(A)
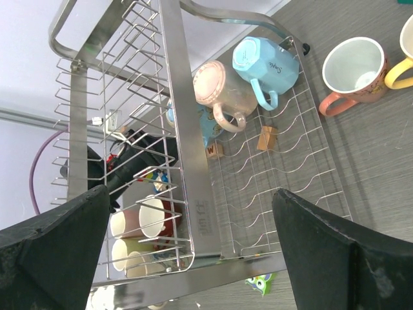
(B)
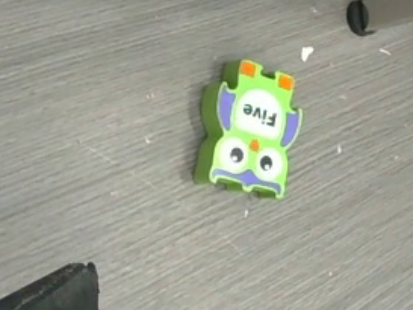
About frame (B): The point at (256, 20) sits 38.2 cm from the camera.
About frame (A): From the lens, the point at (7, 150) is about 84.8 cm away.
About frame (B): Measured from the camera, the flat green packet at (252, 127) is 35.5 cm away.
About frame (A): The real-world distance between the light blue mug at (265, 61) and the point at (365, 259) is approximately 43.8 cm.
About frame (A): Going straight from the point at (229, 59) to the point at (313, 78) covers 24.4 cm.
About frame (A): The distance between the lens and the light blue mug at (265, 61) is 46.5 cm.
